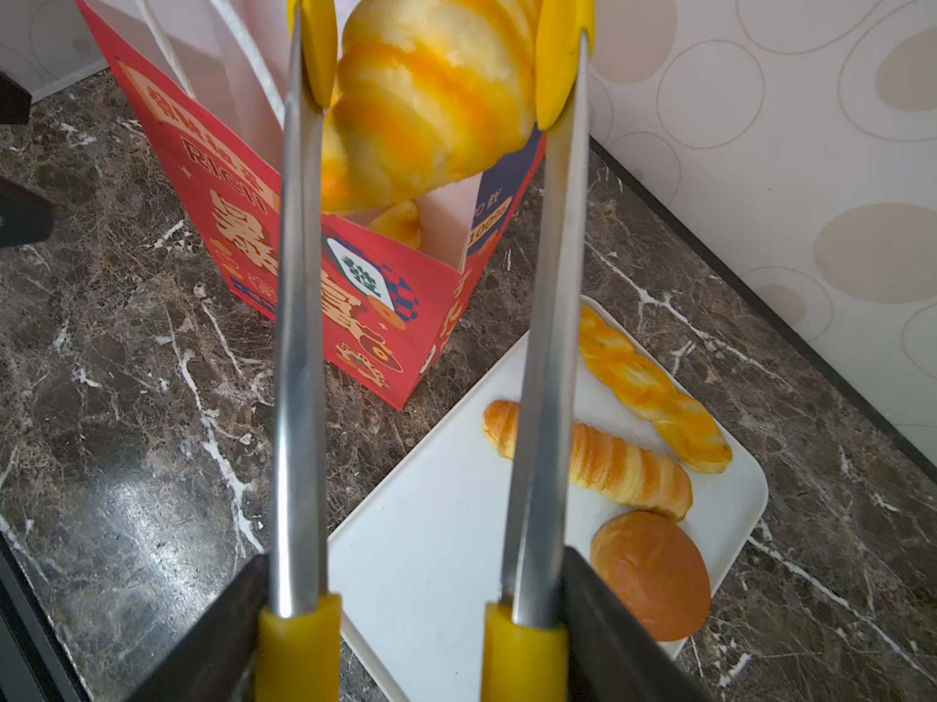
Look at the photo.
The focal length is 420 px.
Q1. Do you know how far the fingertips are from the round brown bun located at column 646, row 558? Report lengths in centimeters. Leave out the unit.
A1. 34.5

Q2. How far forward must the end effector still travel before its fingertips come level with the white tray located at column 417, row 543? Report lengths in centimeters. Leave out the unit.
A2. 19.2

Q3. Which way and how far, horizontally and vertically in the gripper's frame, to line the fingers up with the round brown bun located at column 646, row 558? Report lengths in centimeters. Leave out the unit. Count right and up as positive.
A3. (19.3, -22.7)

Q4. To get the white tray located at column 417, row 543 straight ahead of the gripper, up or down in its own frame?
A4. down

